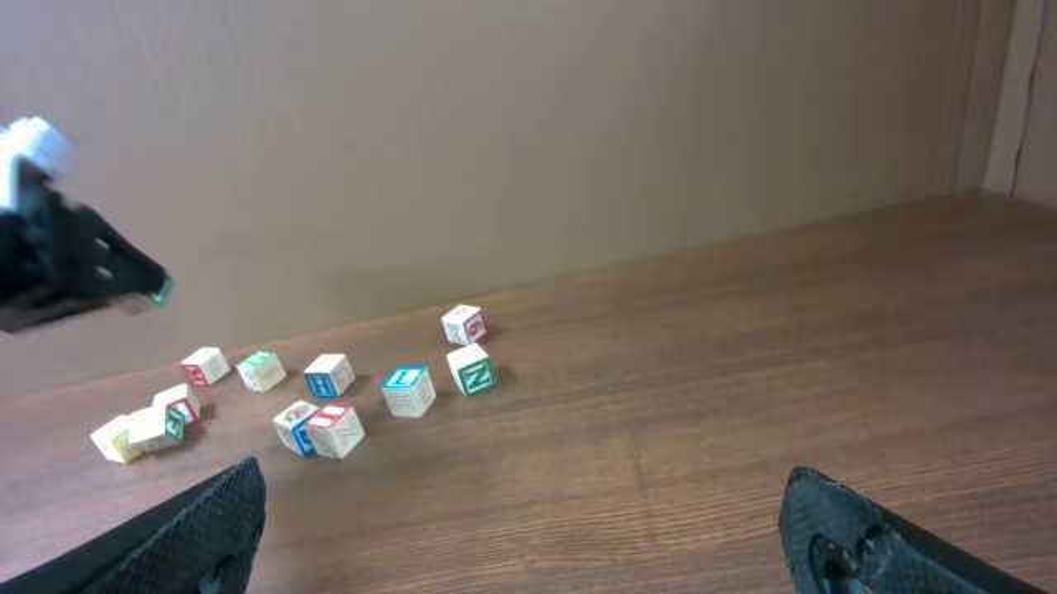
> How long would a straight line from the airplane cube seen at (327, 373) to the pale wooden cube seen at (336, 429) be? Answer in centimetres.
9.0
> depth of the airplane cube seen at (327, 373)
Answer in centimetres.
48.8
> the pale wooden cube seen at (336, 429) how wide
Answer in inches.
1.7
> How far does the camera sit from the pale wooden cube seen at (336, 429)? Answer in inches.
16.2
